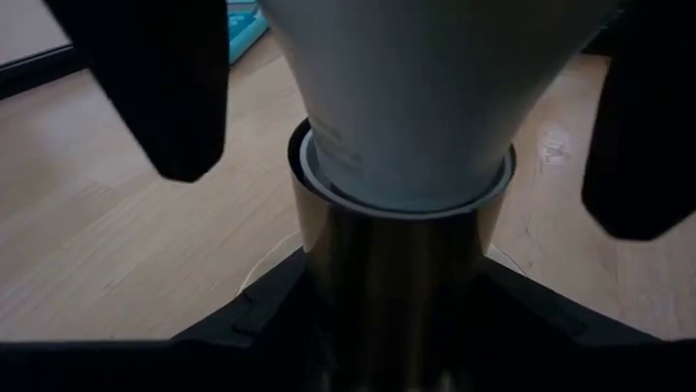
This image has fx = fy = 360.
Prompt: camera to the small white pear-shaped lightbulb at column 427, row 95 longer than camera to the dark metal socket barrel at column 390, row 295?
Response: no

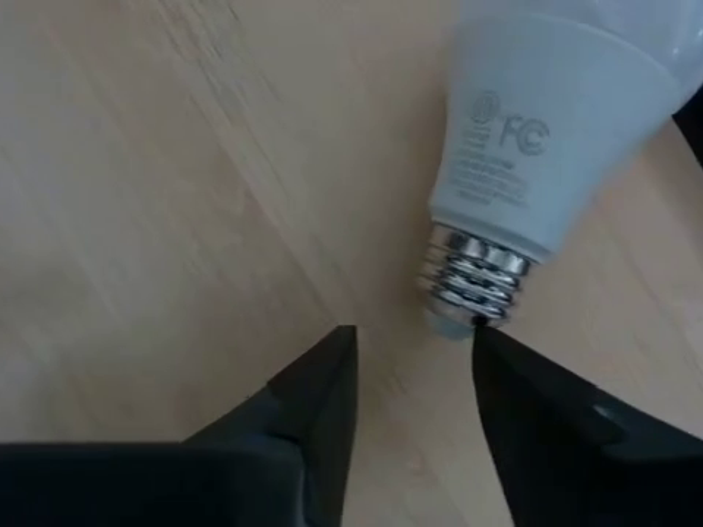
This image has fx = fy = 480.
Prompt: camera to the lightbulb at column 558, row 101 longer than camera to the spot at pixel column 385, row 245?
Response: no

